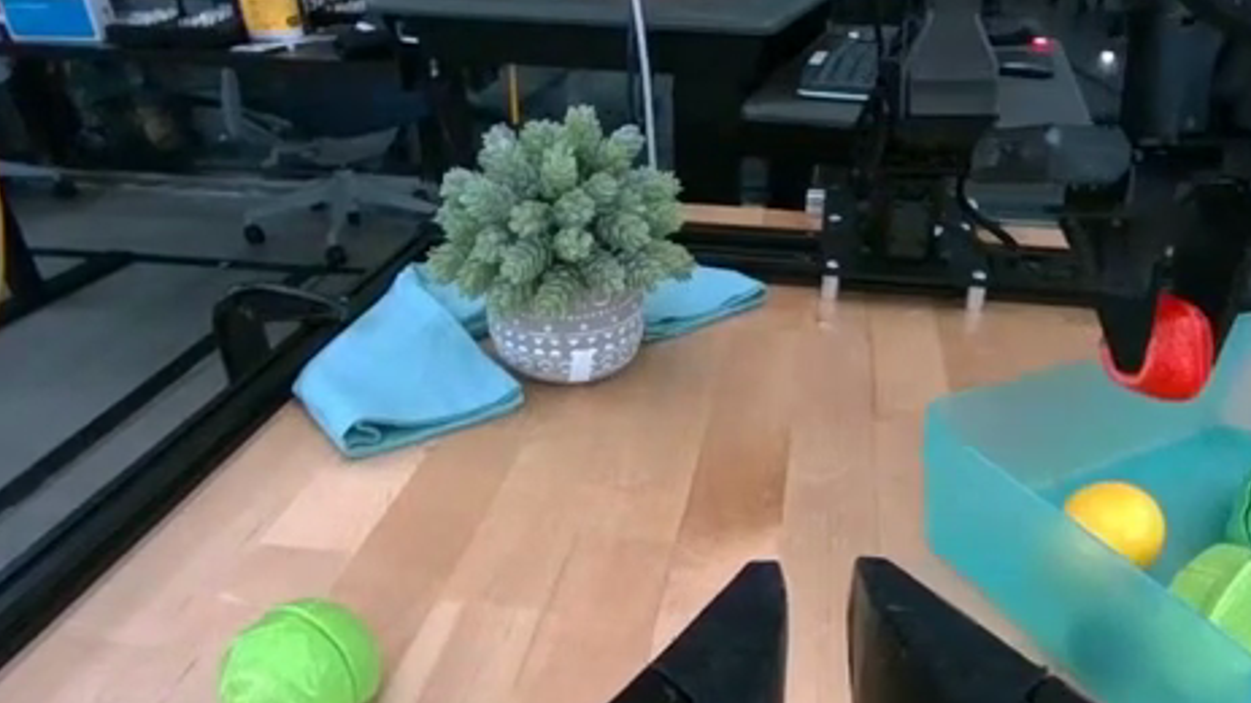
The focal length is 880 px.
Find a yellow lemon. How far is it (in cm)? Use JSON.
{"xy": [1111, 506], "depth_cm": 37.4}
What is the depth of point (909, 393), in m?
0.534
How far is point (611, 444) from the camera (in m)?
0.472
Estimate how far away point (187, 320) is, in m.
2.399
